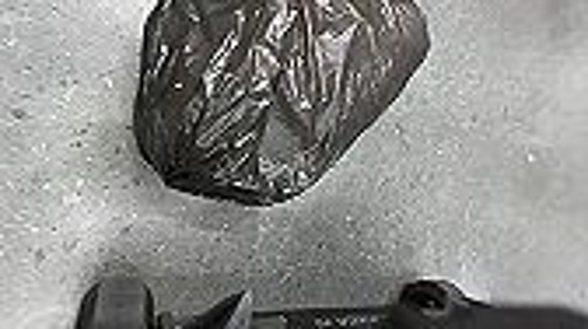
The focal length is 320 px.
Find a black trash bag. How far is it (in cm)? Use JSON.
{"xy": [274, 75], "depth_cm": 31.2}
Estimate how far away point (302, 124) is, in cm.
34.7
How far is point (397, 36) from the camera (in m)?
0.375
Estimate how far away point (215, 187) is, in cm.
34.7
